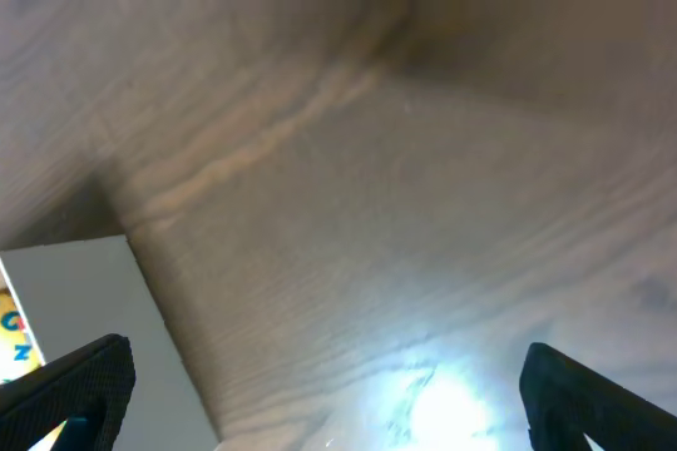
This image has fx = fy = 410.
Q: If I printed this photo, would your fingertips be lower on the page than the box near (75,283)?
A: yes
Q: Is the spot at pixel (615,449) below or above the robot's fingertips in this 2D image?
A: below
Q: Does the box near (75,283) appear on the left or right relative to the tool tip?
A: left
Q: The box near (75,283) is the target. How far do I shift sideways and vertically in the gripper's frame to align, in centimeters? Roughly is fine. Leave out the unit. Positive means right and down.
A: (-17, 8)
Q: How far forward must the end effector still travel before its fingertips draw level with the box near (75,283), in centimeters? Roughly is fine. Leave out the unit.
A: 16
